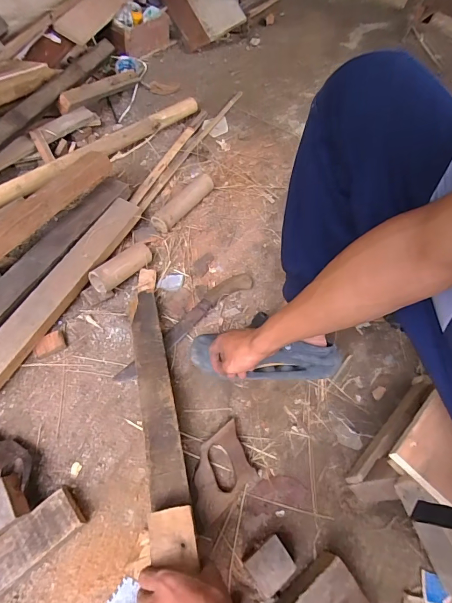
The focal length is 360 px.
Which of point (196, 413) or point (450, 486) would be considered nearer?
point (450, 486)

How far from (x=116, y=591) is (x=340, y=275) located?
21.67 inches

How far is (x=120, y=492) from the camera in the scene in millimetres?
602

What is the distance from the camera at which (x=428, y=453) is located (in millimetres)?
459

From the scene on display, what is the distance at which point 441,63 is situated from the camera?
1588 mm

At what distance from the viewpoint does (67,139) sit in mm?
899

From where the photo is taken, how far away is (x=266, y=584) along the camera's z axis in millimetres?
554

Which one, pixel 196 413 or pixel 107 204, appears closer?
pixel 196 413

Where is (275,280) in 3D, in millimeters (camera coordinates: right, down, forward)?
(113, -51, 850)

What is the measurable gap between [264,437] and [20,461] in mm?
404

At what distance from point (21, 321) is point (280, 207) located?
26.05 inches

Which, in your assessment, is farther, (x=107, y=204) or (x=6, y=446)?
(x=107, y=204)

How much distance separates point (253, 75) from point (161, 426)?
1.159m

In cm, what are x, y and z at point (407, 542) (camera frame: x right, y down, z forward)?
(29.7, 39.2, 64.4)

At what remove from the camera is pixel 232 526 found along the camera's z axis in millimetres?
609

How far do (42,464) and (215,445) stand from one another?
0.291 meters

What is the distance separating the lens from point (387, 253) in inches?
13.75

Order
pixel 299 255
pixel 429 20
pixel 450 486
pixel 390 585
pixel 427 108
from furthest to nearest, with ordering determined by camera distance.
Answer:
pixel 429 20
pixel 390 585
pixel 299 255
pixel 450 486
pixel 427 108

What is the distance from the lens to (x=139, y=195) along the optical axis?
0.858 metres

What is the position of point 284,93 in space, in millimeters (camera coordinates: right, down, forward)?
(198, -712, 1195)

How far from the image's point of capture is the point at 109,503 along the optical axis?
1.952ft

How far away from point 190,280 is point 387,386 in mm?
464

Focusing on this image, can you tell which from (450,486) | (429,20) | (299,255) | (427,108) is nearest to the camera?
(427,108)
